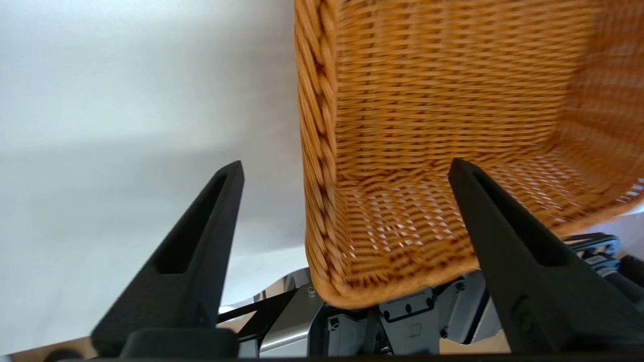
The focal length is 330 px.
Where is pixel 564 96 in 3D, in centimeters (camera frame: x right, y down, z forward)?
(20.6, -7.7, 27.9)

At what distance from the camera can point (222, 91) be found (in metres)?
0.19

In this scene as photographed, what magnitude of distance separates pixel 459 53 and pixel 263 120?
147 mm

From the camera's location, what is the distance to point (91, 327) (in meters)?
0.23

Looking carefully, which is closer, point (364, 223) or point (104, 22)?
point (104, 22)

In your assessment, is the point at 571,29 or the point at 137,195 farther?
the point at 571,29

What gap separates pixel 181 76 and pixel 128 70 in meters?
0.03

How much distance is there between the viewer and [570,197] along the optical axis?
250 millimetres

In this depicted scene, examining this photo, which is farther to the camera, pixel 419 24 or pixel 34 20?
pixel 419 24

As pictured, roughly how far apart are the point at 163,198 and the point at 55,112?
7.2 centimetres

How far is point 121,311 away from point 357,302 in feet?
0.44

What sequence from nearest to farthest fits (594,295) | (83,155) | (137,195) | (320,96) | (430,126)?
(594,295), (320,96), (83,155), (137,195), (430,126)

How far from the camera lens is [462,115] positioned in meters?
0.26

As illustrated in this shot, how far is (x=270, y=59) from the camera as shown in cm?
19.5

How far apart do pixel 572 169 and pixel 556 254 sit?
9.61 inches

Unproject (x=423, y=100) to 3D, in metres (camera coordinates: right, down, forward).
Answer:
(0.071, -0.062, 0.237)

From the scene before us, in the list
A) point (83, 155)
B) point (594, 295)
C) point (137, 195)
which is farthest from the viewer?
point (137, 195)

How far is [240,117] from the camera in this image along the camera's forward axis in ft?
0.67

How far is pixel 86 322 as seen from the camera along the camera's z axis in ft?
0.75

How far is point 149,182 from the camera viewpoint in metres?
0.20

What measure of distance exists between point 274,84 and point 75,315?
21.0 centimetres

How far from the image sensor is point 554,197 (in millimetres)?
249

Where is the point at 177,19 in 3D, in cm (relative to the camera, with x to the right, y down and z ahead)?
(-7.8, -8.7, 16.9)
